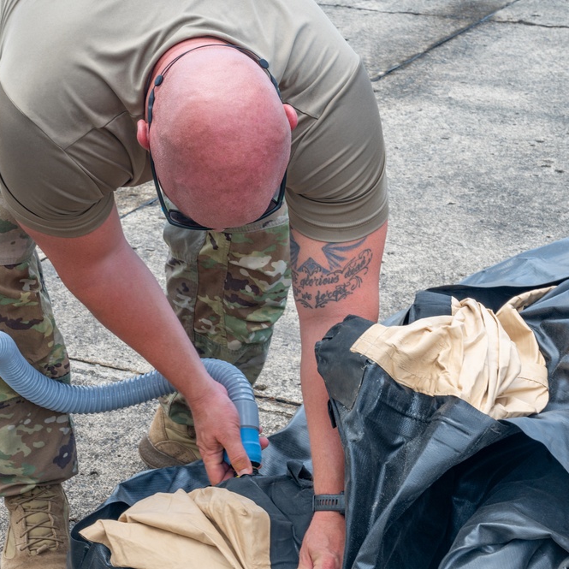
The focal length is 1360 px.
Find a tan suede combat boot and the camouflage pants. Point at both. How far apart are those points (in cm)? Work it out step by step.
Tan suede combat boot: at (168, 443), depth ≈ 212.3 cm
Camouflage pants: at (228, 293), depth ≈ 203.4 cm
Gap across the image ≈ 25.2 cm
Depth gap = 212.3 − 203.4 = 8.9 cm
Total distance = √(gap across the image² + depth gap²) = √(25.2² + 8.9²) = 26.7 cm
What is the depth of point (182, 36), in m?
1.539
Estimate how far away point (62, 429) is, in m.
1.975
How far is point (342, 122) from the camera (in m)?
1.623
